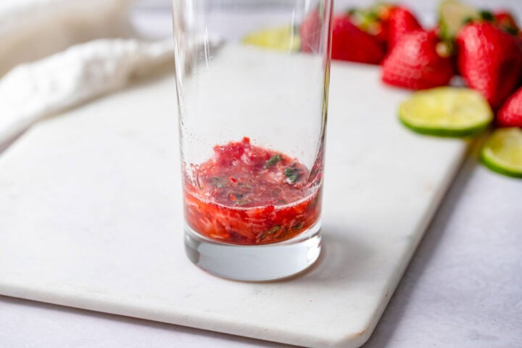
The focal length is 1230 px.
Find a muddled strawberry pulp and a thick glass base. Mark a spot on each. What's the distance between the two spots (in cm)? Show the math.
Muddled strawberry pulp: at (252, 196), depth: about 50.5 cm
Thick glass base: at (254, 257), depth: about 51.1 cm
Difference across the image: about 2.5 cm
Depth difference = 51.1 - 50.5 = 0.6 cm
Total distance = sqrt(difference across the image^2 + depth difference^2) = sqrt(2.5^2 + 0.6^2) = 2.6 cm
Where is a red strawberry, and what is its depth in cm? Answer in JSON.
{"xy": [417, 62], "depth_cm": 68.0}
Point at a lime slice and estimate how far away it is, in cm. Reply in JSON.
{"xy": [446, 112], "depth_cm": 65.2}
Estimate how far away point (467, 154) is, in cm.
63.7
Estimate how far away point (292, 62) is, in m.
0.52
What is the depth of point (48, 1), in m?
0.73
